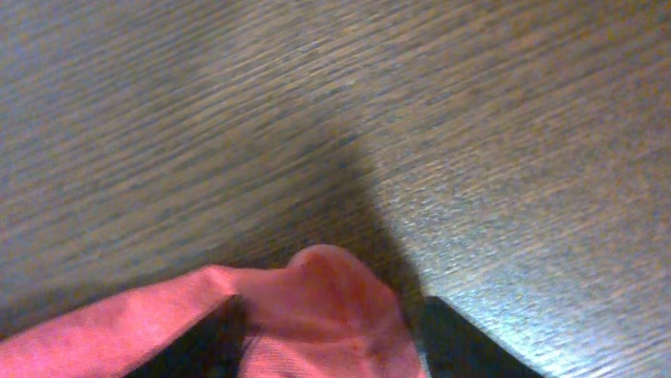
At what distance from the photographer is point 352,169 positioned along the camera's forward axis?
0.329ft

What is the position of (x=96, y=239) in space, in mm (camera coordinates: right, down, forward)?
(-71, 16, 101)

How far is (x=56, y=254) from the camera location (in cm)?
10.1

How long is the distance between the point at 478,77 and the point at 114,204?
0.12m

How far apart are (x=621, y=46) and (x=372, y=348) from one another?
0.375 ft

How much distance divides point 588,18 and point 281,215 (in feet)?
0.36

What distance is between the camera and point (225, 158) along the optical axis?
0.10 meters

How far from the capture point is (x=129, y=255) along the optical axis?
10.1cm

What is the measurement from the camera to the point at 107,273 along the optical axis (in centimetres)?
10.1

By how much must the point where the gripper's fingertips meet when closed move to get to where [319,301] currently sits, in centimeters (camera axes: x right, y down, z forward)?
(-0.4, -0.3, 0.1)

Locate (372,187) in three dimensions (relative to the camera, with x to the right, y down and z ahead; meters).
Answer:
(0.012, 0.000, 0.100)

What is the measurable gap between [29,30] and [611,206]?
18.3 centimetres

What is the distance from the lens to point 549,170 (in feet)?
0.33

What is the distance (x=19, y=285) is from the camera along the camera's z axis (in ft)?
0.33

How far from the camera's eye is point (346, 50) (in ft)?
0.33

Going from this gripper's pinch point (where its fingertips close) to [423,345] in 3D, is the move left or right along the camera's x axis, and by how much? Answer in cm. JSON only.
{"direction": "right", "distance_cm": 2.6}

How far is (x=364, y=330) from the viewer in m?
0.10

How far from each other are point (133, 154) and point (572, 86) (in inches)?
5.22

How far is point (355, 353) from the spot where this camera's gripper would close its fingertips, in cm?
1.4

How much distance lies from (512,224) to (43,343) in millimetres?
142

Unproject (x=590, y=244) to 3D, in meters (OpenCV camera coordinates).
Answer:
(0.075, 0.016, 0.098)
